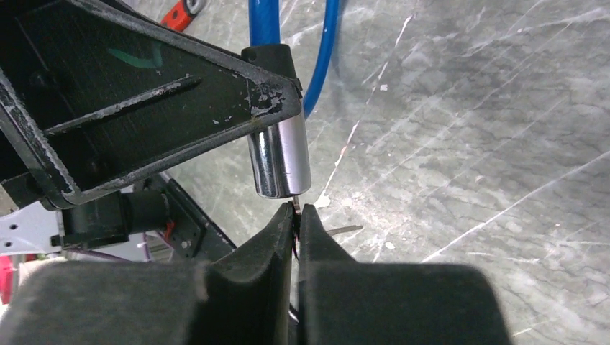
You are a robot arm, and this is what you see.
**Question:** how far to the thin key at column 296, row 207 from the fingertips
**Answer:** 1.3 cm.

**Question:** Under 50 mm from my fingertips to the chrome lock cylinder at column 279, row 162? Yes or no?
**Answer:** Yes.

